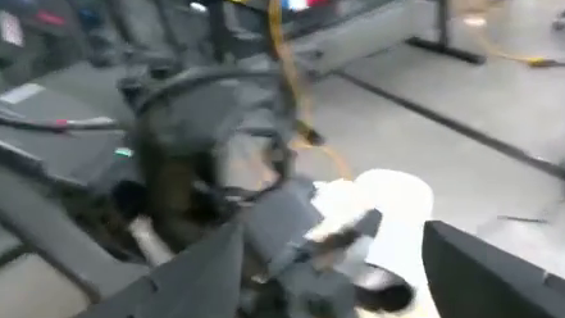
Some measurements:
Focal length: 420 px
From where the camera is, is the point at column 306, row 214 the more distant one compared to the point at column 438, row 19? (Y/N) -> N
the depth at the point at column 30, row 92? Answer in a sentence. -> Along the camera's viewing axis, the point at column 30, row 92 is 46.1 inches out.
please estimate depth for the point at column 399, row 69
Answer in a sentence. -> The camera sees the point at column 399, row 69 at a depth of 119.5 inches.
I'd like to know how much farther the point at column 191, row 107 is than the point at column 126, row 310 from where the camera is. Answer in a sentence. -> From the camera, the point at column 191, row 107 is more distant than the point at column 126, row 310 by 7.3 inches.
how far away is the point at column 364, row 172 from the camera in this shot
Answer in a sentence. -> Measured from the camera, the point at column 364, row 172 is 85.1 inches away.
